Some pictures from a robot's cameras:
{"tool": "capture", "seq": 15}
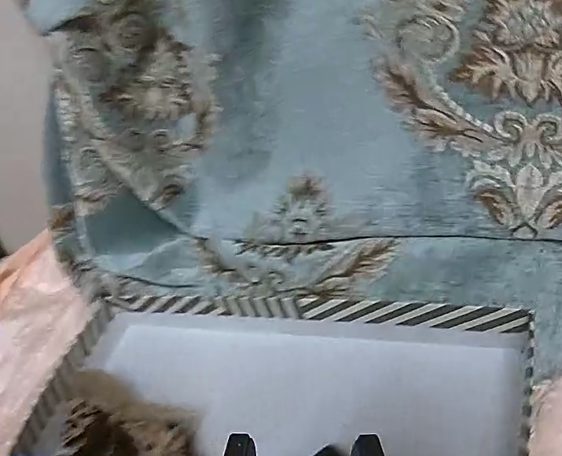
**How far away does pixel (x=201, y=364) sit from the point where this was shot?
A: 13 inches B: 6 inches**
A

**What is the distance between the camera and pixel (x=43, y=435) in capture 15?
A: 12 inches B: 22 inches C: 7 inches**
A

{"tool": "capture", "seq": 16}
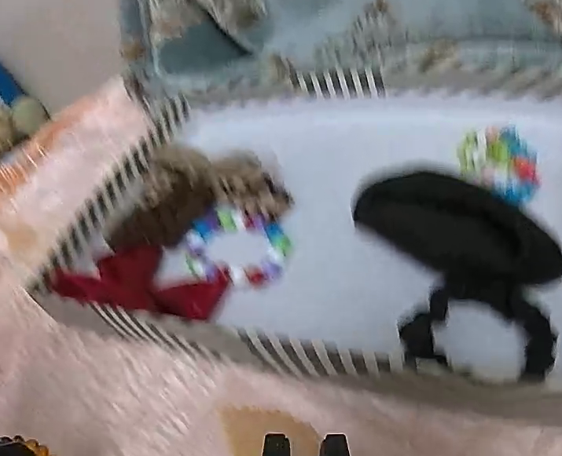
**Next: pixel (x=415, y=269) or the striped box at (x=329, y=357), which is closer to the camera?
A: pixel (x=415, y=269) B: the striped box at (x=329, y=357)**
B

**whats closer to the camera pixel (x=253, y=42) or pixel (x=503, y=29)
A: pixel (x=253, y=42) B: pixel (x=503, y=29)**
B

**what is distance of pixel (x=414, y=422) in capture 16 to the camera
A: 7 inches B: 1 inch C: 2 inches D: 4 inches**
A

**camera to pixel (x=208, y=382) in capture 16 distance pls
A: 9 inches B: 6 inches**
A

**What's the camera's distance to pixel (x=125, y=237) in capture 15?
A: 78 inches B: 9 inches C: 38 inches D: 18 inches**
D

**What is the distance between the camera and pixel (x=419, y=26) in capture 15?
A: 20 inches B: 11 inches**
B

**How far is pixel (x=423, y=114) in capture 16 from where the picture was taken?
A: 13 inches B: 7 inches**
A

